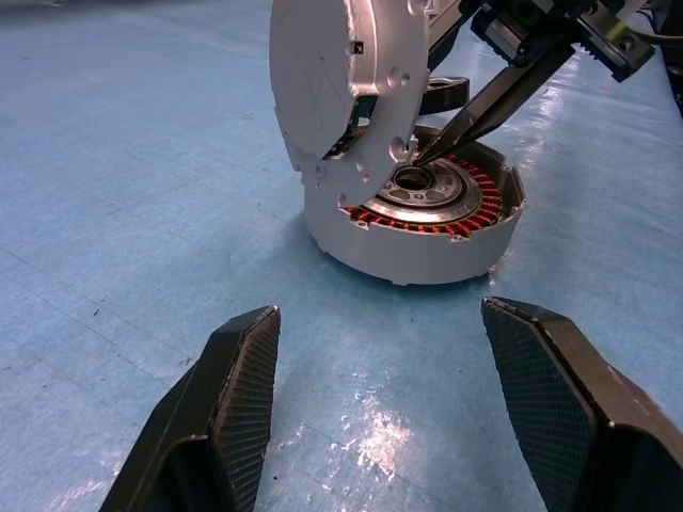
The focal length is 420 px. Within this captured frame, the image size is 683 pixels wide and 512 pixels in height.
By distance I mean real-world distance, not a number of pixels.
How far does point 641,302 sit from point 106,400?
0.653 feet

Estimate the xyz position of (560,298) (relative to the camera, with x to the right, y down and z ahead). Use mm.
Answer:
(89, 15, 168)

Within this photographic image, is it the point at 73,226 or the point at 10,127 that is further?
the point at 10,127

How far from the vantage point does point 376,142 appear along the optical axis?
12.2 cm

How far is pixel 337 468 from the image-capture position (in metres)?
0.11

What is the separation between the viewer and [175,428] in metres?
0.06

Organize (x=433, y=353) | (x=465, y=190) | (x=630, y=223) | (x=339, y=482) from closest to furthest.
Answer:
(x=339, y=482), (x=433, y=353), (x=465, y=190), (x=630, y=223)

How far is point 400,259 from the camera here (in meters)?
0.15

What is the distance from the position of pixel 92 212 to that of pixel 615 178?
0.948 ft

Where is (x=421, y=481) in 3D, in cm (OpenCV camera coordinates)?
(2.1, 5.7, 10.9)

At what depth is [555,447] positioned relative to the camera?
0.235ft

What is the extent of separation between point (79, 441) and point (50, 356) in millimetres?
33

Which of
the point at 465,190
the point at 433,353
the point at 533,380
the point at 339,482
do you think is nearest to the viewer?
the point at 533,380

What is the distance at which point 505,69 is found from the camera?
168mm

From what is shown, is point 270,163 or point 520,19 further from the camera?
point 270,163

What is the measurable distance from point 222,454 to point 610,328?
0.500 ft

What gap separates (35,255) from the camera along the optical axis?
16.3cm

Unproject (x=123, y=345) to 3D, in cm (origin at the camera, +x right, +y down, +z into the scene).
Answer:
(-7.0, 2.7, 13.4)

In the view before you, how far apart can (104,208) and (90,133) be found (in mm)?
85

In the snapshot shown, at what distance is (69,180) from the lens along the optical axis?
205 millimetres

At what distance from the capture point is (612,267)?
186mm

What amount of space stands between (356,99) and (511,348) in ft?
0.25

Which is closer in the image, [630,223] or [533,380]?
[533,380]
